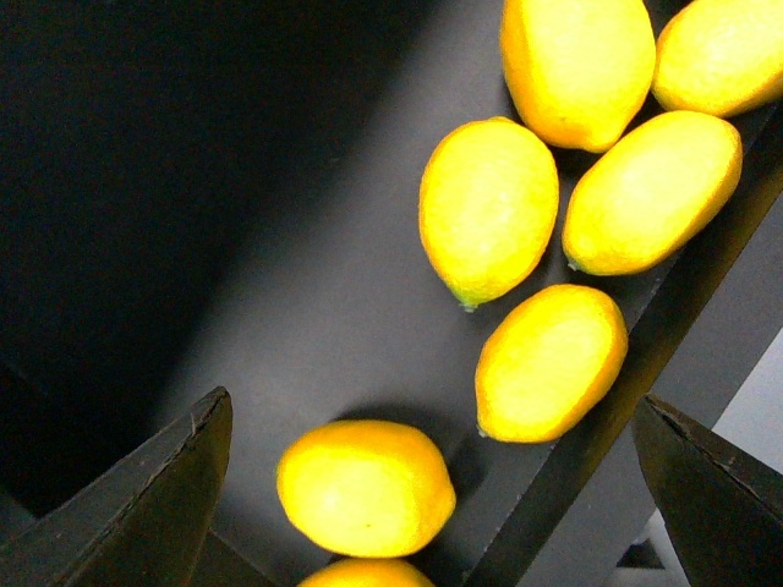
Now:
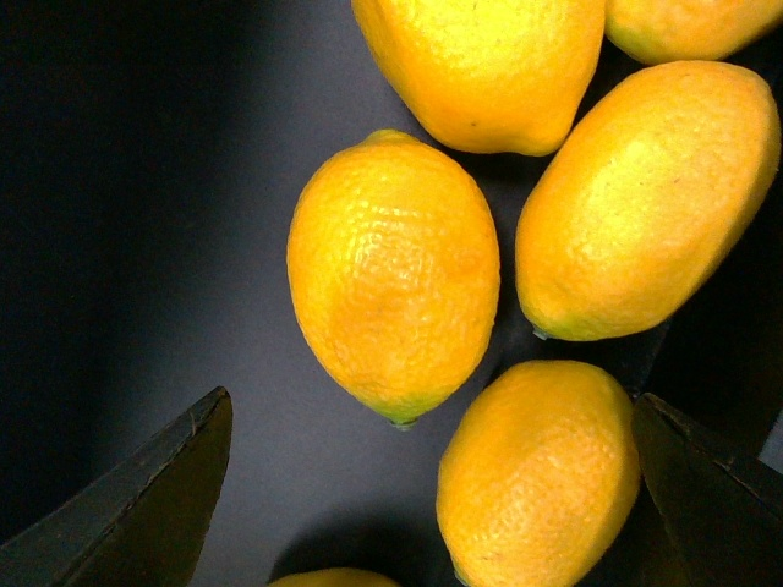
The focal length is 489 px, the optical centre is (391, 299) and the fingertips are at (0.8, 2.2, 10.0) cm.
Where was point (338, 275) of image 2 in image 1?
[460, 186]
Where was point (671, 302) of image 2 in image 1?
[661, 248]
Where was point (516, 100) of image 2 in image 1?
[593, 109]
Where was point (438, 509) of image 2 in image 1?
[479, 369]
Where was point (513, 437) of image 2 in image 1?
[540, 320]
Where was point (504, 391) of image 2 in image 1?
[541, 295]
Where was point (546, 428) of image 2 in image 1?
[564, 315]
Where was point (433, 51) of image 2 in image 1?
[553, 69]
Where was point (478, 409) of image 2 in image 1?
[520, 308]
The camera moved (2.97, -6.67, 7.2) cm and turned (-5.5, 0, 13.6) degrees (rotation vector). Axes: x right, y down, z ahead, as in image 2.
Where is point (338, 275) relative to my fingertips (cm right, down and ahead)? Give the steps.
Match in image 1: (460, 186)
Lens distortion: small
Without the rotation = (460, 186) rotated by (5.5, 0, -13.6) degrees = (427, 122)
Disparity in y = 122 - 275 = -153 px
Pixels from centre = 122 - 299 = -177 px
Depth = (focal length * move down - pixels from centre * move ahead) / disparity = (489 * (-6.67) - (-177) * 7.2) / (-153) = (-3261.63 - (-1274.4)) / (-153) = -1987.23 / (-153) = 13.0 cm
Right of the camera = (x - centre x) * depth / focal length = (338 - 391) * 13.0 / 489 = -1.4 cm
Down from the camera = (y - centre y) * depth / focal length = (275 - 299) * 13.0 / 489 = -0.6 cm
From the fingertips = (right, down, depth) - fingertips = (-1.4, -0.6, 13.0) - (0.8, 2.2, 10.0) = (-2.2, -2.8, 3.0) cm
Between the fingers? no
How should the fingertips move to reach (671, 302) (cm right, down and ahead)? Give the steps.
Match in image 1: (661, 248)
Lens distortion: small
Without the rotation = (661, 248) rotated by (5.5, 0, -13.6) degrees = (641, 136)
Disparity in y = 136 - 302 = -166 px
Pixels from centre = 136 - 299 = -163 px
Depth = (focal length * move down - pixels from centre * move ahead) / disparity = (489 * (-6.67) - (-163) * 7.2) / (-166) = (-3261.63 - (-1173.6)) / (-166) = -2088.03 / (-166) = 12.6 cm
Right of the camera = (x - centre x) * depth / focal length = (671 - 391) * 12.6 / 489 = 7.2 cm
Down from the camera = (y - centre y) * depth / focal length = (302 - 299) * 12.6 / 489 = 0.1 cm
From the fingertips = (right, down, depth) - fingertips = (7.2, 0.1, 12.6) - (0.8, 2.2, 10.0) = (6.4, -2.1, 2.6) cm
Between the fingers? no
